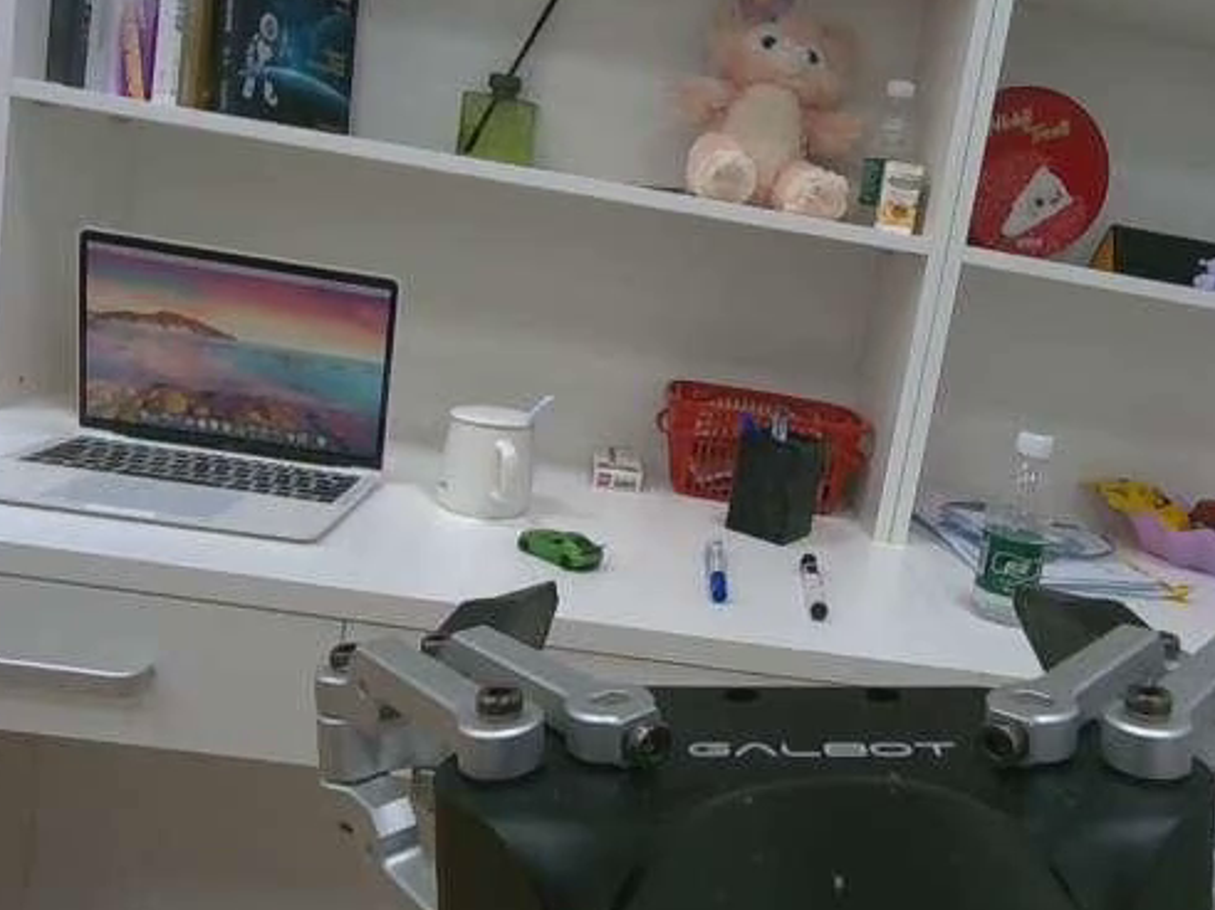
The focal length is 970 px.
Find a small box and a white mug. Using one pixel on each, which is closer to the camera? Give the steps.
Small box: at (617, 471), depth ~ 113.0 cm
White mug: at (486, 483), depth ~ 93.1 cm
Compare the depths: 93.1 < 113.0
Answer: white mug
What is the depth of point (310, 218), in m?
1.227
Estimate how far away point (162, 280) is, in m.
0.919
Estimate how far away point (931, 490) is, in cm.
134.5
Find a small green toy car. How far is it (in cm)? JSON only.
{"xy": [572, 552], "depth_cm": 83.9}
